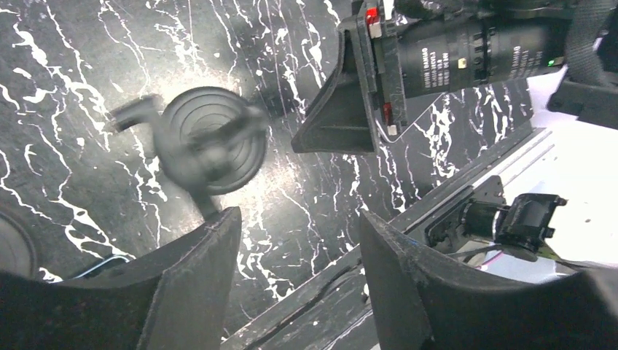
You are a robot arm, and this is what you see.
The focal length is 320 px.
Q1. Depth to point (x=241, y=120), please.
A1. Close to 35.1 centimetres.

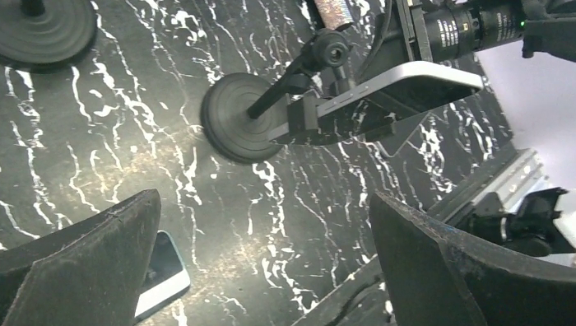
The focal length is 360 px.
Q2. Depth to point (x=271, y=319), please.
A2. Close to 40.5 centimetres.

